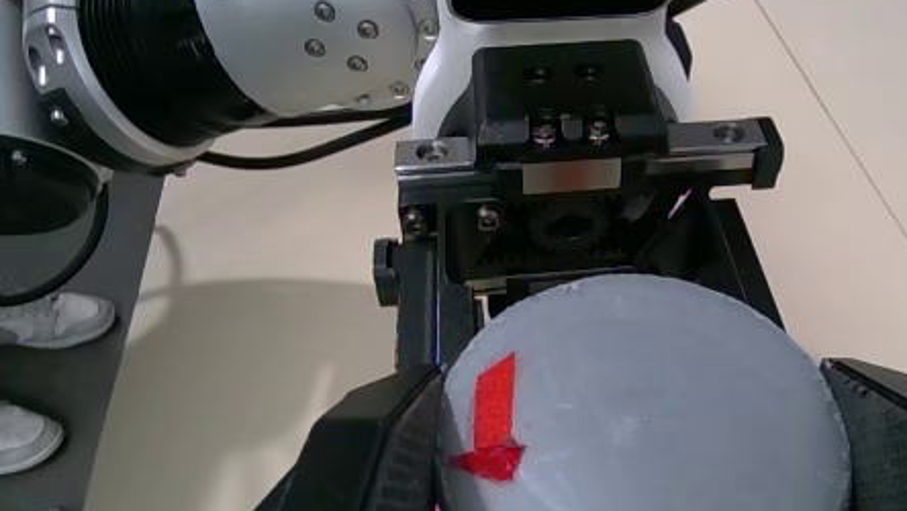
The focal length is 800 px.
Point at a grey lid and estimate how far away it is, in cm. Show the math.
Location: (673, 499)
Edges: (442, 443), (849, 479)
Apparent size = √((849 − 442)² + (479 − 443)²) = 409 px
Physical size ≈ 4.6 cm
Distance = focal length × physical size ÷ apparent size = 800 × 4.6 ÷ 409 = 9.0 cm
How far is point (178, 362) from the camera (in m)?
0.34
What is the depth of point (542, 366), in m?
0.10
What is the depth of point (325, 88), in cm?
23.1
